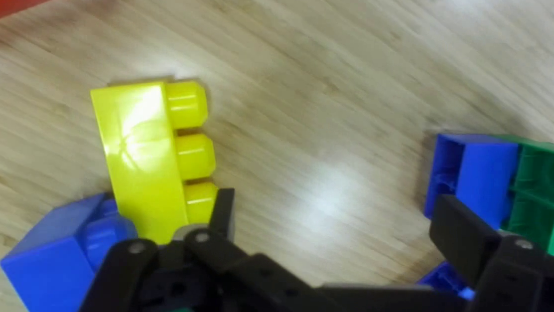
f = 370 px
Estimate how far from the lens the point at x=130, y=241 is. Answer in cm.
roughly 10.6 centimetres
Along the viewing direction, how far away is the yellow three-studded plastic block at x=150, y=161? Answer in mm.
roughly 196 millimetres
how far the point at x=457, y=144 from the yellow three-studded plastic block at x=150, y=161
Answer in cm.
roughly 19.9 centimetres
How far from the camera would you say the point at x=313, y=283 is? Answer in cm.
roughly 27.2 centimetres
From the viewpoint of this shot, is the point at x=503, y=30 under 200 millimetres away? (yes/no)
no
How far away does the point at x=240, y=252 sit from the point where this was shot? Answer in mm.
roughly 104 millimetres
